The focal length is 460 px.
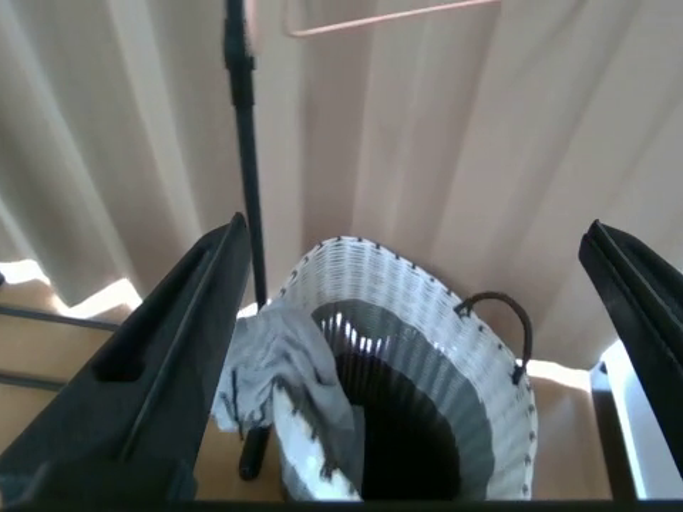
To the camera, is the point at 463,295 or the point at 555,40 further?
the point at 463,295

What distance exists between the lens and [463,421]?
2.773ft

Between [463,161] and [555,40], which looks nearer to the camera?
[555,40]

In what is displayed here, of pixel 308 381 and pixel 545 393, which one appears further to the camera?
pixel 545 393

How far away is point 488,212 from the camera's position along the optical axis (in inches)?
32.49

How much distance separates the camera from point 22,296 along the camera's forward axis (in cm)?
123.5

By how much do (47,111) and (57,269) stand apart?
43.5cm

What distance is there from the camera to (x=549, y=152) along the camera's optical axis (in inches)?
28.02

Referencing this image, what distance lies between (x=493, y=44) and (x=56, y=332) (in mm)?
1146

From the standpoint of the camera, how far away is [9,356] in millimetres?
1130

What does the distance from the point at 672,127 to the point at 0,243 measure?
1.445 metres

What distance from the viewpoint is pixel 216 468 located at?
3.232ft

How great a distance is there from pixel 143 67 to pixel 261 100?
0.181 m

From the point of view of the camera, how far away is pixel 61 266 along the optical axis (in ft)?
3.594

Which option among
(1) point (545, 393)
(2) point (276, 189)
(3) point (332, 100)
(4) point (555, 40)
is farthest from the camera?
(1) point (545, 393)

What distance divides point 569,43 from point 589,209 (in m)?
0.313

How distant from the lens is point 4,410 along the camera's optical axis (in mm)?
1049

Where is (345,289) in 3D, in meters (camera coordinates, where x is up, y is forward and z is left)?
(-0.065, 0.901, -0.012)

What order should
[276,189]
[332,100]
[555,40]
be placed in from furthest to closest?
[276,189] > [332,100] > [555,40]

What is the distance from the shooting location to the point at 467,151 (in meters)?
0.734

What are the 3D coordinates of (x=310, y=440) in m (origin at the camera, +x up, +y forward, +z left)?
(-0.230, 0.583, 0.035)

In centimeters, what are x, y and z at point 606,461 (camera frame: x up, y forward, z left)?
(-48.5, 102.7, -62.6)

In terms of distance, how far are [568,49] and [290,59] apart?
0.384 meters
